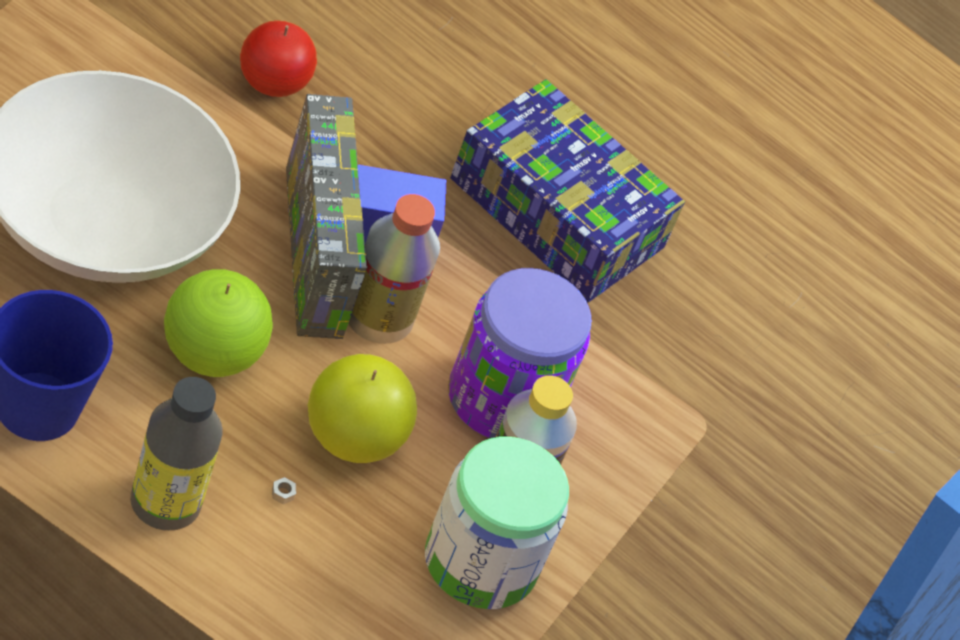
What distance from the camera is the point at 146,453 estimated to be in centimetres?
214.6

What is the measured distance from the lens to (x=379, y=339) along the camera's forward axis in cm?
234.0

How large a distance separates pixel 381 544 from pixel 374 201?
27.9 cm

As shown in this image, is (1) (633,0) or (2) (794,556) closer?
(2) (794,556)

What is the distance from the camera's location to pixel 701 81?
2.60m

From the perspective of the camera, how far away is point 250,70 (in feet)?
8.01

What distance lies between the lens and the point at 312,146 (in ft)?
7.63

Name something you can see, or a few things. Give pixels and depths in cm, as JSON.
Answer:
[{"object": "bottle", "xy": [177, 457], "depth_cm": 212.4}]

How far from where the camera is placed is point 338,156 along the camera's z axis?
91.60 inches

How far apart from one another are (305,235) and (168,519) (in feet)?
0.87

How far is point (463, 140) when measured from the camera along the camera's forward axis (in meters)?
2.43

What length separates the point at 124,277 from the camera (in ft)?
7.42

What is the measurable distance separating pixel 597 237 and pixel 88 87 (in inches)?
16.33

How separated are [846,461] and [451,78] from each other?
0.47m

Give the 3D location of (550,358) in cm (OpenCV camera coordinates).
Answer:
(5.2, 2.8, 223.2)

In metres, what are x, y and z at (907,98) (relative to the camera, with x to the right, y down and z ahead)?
(0.372, -0.193, 2.642)

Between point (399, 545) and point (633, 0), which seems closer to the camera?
point (399, 545)

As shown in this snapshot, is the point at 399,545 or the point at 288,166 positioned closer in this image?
the point at 399,545
